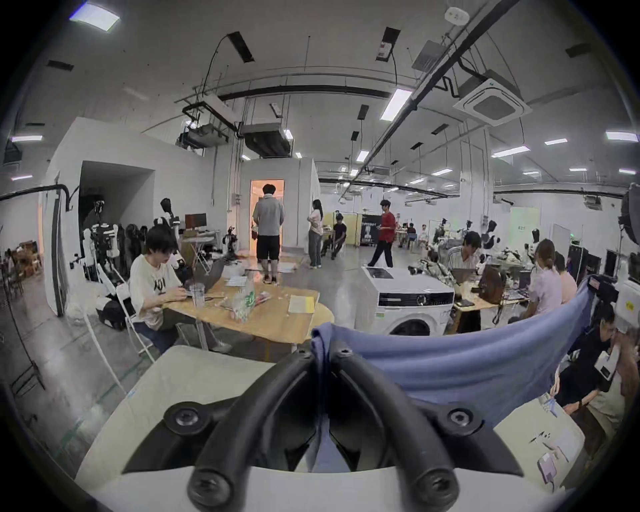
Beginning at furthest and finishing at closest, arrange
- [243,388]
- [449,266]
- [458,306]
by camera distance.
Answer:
1. [449,266]
2. [458,306]
3. [243,388]

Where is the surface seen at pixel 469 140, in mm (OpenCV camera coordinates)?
(5012, -3908, 4300)

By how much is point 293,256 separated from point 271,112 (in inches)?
201.17

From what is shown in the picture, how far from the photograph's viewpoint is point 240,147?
509.0 centimetres

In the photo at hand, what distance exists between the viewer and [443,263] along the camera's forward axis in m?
2.07

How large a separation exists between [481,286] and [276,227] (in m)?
2.87

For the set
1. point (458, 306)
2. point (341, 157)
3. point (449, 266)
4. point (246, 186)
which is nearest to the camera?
point (458, 306)

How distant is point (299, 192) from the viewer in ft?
18.64

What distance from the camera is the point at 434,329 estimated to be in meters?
1.14

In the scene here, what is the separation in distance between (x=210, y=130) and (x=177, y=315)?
4.71 metres

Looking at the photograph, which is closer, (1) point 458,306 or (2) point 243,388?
(2) point 243,388

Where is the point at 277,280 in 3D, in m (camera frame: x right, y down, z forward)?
(-0.786, 0.443, 3.408)

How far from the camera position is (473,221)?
4756mm

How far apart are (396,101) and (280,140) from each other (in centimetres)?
311.9

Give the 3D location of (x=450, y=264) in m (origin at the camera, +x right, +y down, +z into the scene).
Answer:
(1.591, 0.091, 1.970)

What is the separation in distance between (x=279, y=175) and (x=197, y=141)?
8.984ft

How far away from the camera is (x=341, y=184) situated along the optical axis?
23.391ft

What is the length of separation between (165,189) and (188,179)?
87.6cm

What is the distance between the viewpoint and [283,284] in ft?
11.09

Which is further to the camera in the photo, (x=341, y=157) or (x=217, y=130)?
(x=341, y=157)

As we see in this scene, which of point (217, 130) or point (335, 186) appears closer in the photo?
point (217, 130)

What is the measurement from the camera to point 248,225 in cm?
575.7

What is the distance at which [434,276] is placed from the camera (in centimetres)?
135.9
